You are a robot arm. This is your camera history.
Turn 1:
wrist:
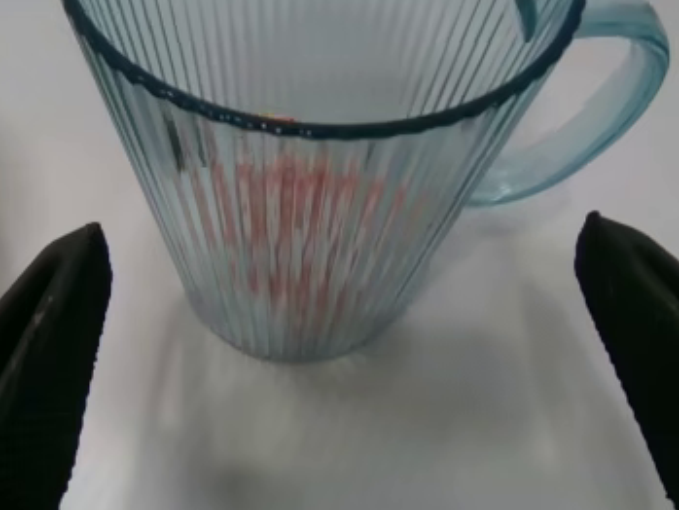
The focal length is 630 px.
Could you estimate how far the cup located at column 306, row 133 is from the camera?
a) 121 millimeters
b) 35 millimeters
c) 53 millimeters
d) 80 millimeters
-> d) 80 millimeters
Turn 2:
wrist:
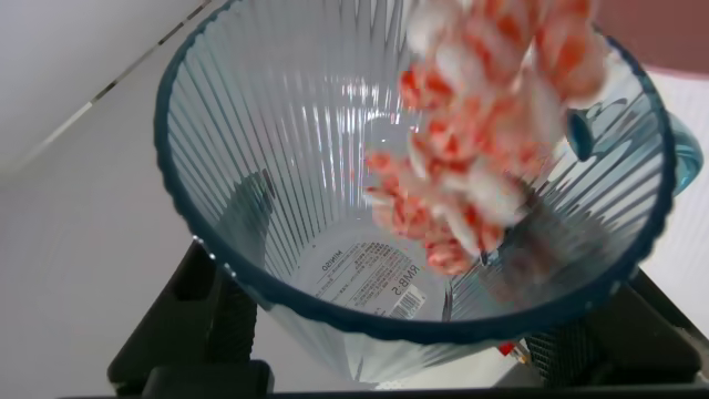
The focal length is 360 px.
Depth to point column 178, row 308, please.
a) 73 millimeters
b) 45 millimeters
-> a) 73 millimeters
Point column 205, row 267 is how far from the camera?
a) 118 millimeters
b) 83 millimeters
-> b) 83 millimeters
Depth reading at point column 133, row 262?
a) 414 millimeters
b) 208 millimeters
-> a) 414 millimeters
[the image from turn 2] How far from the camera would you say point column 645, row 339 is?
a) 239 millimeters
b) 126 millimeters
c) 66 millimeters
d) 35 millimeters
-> c) 66 millimeters
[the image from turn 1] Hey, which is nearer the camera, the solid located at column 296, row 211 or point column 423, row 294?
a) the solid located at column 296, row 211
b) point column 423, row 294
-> a) the solid located at column 296, row 211
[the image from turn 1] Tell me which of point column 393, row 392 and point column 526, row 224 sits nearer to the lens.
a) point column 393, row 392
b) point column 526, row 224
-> a) point column 393, row 392
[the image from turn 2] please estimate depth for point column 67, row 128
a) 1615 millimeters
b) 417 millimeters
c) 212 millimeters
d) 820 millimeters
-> b) 417 millimeters
